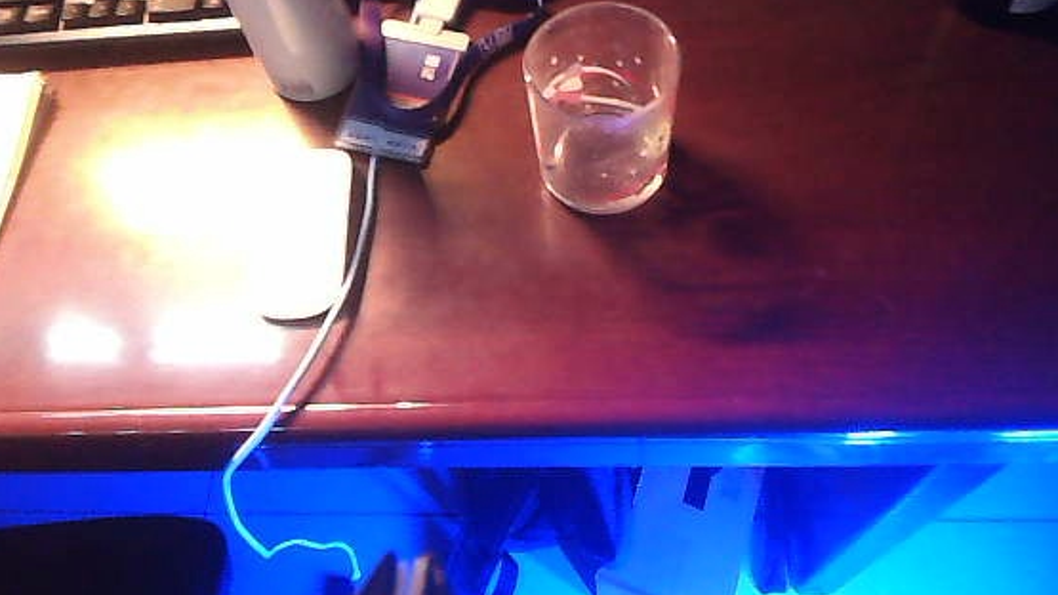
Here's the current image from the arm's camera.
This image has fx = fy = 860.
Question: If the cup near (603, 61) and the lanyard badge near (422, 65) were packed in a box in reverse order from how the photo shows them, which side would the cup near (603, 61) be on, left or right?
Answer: Left.

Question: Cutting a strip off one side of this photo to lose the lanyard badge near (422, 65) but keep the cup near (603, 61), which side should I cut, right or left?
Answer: Left.

